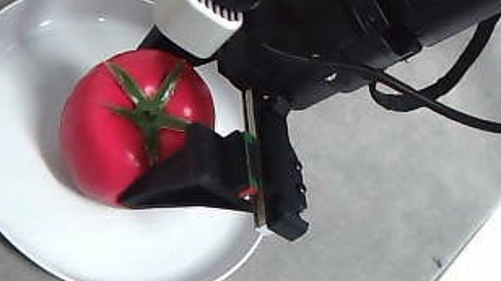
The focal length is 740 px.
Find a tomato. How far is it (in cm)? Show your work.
Pixel: (129, 109)
Opposite edges: (67, 165), (191, 67)
Size in the image = √((191 − 67)² + (165 − 67)²) = 158 px
Actual size ≈ 7.9 cm
Distance = focal length × actual size ÷ size in the image = 740 × 7.9 ÷ 158 = 37.0 cm
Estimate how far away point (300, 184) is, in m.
0.329
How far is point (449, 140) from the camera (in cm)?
54.9
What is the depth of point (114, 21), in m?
0.436
